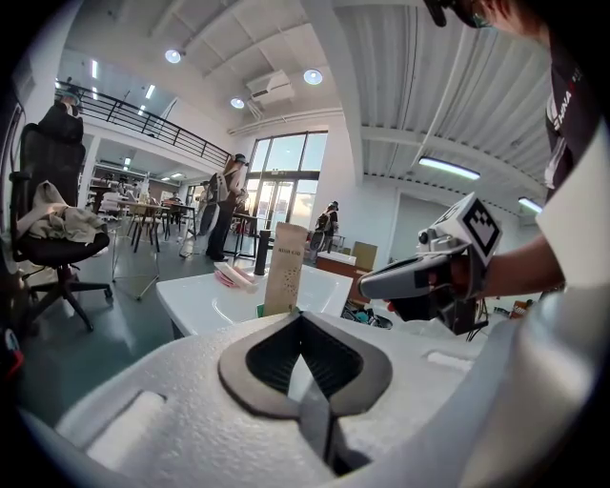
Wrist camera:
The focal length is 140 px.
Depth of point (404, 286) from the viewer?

12.7 cm.

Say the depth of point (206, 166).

I'd say 478.7 cm.

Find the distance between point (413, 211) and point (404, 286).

It comes to 438.8 cm.

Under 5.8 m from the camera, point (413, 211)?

yes

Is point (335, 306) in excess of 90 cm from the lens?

no

